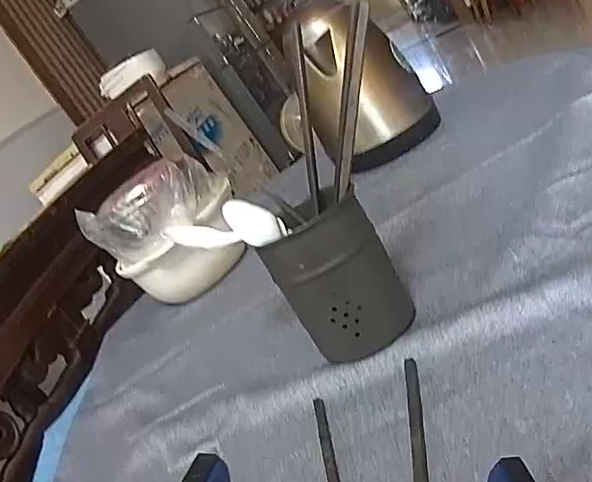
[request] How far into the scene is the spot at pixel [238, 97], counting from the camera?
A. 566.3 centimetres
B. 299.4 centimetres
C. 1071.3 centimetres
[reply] B
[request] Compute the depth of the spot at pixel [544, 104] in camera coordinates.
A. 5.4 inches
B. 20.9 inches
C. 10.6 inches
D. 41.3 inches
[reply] B
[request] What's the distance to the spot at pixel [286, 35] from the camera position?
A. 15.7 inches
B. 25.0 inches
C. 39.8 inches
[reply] B
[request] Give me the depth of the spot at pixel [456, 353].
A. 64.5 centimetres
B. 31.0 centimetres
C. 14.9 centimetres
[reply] B
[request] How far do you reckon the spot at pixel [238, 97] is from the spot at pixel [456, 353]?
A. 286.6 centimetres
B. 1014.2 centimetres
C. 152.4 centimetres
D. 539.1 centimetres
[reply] A
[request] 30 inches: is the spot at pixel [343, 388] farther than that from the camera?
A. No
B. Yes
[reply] A
